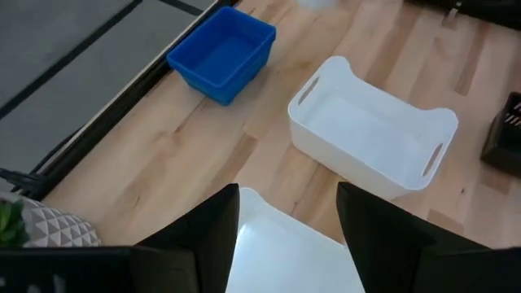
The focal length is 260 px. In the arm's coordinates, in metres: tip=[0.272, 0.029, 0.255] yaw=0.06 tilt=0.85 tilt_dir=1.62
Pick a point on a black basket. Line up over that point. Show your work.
Black basket: pixel (501, 147)
Where the gripper would land: (269, 261)
Error right in the image ≈ 0.316 m
Error up in the image ≈ 0.137 m
Image right, in the arm's axes = (cos(yaw), sin(yaw)) = (cos(0.06), sin(0.06)) = (0.998, 0.060)
Image up, in the arm's axes = (-sin(yaw), cos(yaw)) = (-0.060, 0.998)
Move = error right × image right + error up × image up = 0.316 × (0.998, 0.060) + 0.137 × (-0.060, 0.998) = (0.307, 0.156) m
Goal = tip + move = (0.272, 0.029) + (0.307, 0.156) = (0.579, 0.185) m
Distance to move = √(0.307² + 0.156²) = 0.344 m
Lined up already (within 0.02 m)? 0.344 ≥ 0.02, so no
